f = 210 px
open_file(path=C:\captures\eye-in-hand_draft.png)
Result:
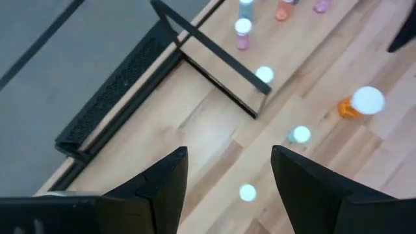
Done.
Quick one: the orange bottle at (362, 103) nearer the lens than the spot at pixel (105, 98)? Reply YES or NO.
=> YES
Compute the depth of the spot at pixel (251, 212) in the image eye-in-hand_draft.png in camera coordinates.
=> 38.7 centimetres
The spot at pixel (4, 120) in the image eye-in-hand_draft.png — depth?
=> 145.6 centimetres
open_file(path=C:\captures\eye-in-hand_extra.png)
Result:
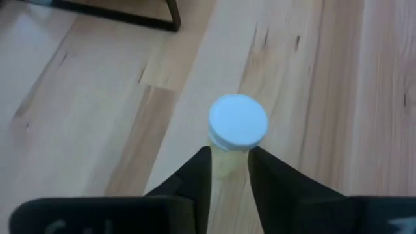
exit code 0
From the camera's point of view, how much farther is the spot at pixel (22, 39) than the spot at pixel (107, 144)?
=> 4.3 centimetres
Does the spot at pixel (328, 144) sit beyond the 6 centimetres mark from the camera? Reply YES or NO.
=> YES
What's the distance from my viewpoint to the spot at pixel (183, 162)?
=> 15.1 centimetres
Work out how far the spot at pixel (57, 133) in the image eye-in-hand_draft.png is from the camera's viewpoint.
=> 139.3 centimetres
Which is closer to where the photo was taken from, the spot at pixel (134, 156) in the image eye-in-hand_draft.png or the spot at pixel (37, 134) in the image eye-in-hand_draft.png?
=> The spot at pixel (134, 156) in the image eye-in-hand_draft.png
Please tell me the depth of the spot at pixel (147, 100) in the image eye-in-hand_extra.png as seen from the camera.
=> 17.1 centimetres
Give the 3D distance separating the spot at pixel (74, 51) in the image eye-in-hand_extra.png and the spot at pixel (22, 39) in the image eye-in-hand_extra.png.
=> 6.0 centimetres
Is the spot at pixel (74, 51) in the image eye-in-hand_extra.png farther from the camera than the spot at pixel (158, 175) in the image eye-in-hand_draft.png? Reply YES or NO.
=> YES
